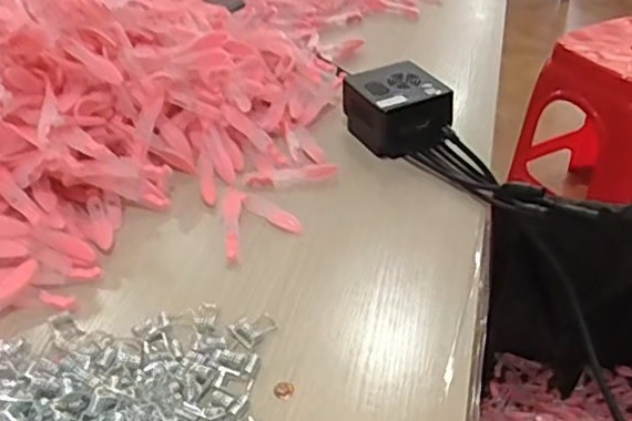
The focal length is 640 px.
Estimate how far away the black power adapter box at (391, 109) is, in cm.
57.7
